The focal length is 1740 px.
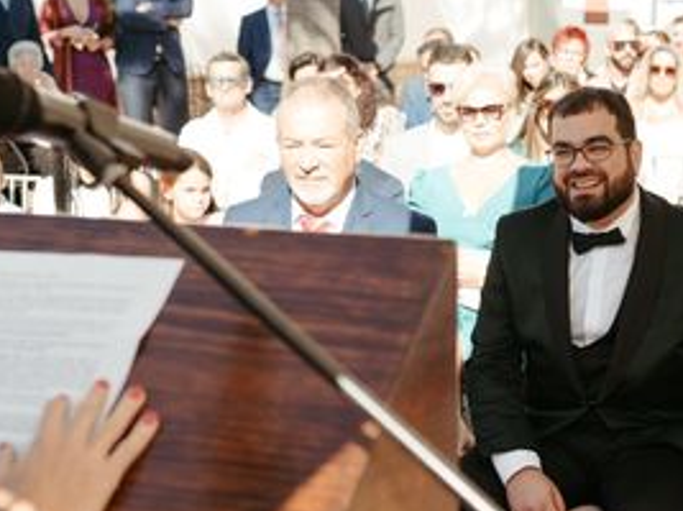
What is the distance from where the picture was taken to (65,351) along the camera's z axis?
6.32 feet

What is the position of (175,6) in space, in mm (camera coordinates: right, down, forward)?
(-1211, -1817, 12681)

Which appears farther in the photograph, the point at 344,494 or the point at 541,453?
the point at 541,453

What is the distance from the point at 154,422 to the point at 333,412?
191 mm

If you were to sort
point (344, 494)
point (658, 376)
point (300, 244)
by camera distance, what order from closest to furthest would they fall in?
point (344, 494) < point (300, 244) < point (658, 376)

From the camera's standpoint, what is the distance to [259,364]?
1.88 metres

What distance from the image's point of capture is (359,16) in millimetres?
14880

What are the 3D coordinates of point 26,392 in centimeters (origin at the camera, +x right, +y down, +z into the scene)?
(-34, 15, 189)

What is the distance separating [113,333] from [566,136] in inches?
105

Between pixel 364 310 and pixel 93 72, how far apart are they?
10.4m

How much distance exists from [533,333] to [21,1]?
747 cm

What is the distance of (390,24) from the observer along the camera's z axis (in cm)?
1482

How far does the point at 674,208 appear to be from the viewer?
4.48 meters

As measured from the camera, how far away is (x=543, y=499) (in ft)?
13.8

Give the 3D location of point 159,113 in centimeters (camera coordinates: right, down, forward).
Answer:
(-135, -106, 1297)

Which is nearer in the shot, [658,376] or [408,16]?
[658,376]

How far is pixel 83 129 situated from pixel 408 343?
418mm

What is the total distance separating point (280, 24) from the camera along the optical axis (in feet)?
45.2

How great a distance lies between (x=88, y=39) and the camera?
1182 cm

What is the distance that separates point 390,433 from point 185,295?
40cm

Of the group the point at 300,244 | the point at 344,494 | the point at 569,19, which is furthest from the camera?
the point at 569,19

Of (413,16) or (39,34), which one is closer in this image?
(39,34)

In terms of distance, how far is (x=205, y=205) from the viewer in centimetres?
650
